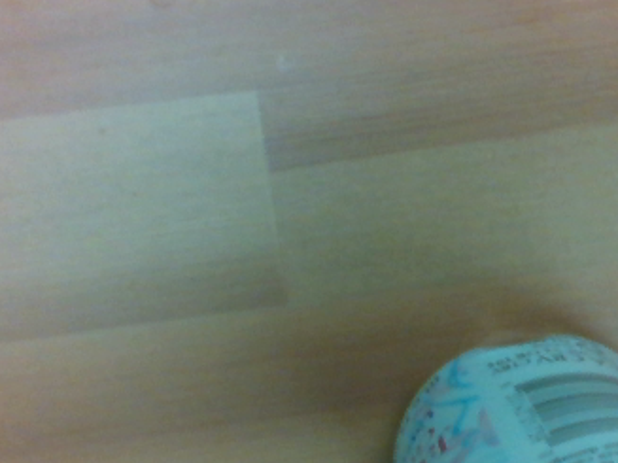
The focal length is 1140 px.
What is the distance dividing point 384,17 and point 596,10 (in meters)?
0.040

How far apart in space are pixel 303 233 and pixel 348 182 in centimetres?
1.3

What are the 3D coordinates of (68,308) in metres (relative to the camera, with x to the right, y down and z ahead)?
(-0.046, 0.015, 0.222)

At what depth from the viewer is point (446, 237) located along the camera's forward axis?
0.727ft

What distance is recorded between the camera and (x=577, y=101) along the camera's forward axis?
0.715 ft

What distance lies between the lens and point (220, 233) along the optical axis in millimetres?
220

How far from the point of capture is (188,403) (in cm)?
22.6

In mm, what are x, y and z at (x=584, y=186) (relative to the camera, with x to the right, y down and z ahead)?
(54, -9, 221)

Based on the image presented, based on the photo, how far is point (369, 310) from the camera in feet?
0.734

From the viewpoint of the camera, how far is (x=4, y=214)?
8.61 inches

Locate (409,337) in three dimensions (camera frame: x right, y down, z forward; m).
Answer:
(0.020, 0.021, 0.225)

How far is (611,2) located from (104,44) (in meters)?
0.094

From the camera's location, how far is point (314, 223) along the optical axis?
220 mm

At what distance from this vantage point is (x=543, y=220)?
0.727 feet

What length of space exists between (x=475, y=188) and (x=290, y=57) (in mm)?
43

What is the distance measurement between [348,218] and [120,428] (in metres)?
0.061

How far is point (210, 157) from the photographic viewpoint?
218 millimetres
